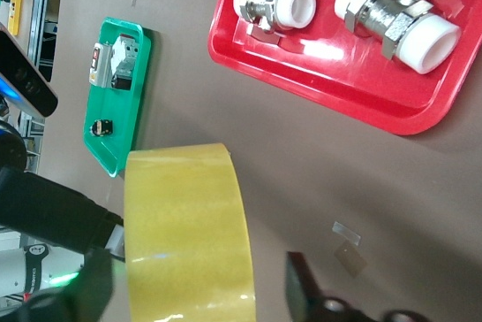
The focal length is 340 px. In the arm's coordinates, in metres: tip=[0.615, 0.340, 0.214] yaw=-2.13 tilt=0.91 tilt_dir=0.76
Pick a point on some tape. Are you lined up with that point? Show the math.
Tape: at (187, 244)
Spot straight below the gripper: (402, 216)
Error right in the picture ≈ 0.019 m, ignoring height (the point only appears left of the landing spot because of the viewpoint)
Error up in the picture ≈ 0.014 m, ignoring height (the point only appears below the landing spot because of the viewpoint)
Picture right, in the arm's axes = (cos(yaw), sin(yaw)) = (cos(-2.13), sin(-2.13)) = (-0.531, -0.848)
Picture up, in the arm's axes = (-sin(yaw), cos(yaw)) = (0.848, -0.531)
Move = error right × picture right + error up × picture up = 0.019 × (-0.531, -0.848) + 0.014 × (0.848, -0.531) = (0.002, -0.024) m
New position = tip + move = (0.615, 0.340) + (0.002, -0.024) = (0.617, 0.316) m
Distance to move = √(0.002² + (-0.024)²) = 0.024 m
Lined up (within 0.02 m)? 0.024 ≥ 0.02, so no
